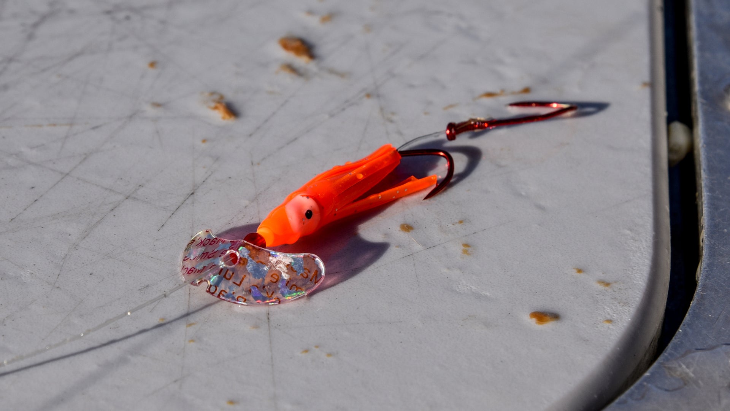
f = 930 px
### which is nearer, the spot at x=47, y=153 or the spot at x=290, y=329
the spot at x=290, y=329

### I need to know: is the spot at x=622, y=78 nearer the camera than the holographic spinner blade is? (Y/N)
N

### What is the Euclidean distance between the fishing lure at x=316, y=213 and the holographic spinner blade at x=249, y=270?
around 20 mm

### Under 100 mm from the camera, the spot at x=553, y=314? (Y/N)
N

### how far is the spot at x=553, y=314 from the spot at x=622, y=78 in real life
around 92 mm

### What depth does the camera see the fishing lure at x=316, y=213 at?
around 214 mm

### What is the true 3D distance from the spot at x=290, y=329 to the spot at x=47, y=153?
around 86 mm

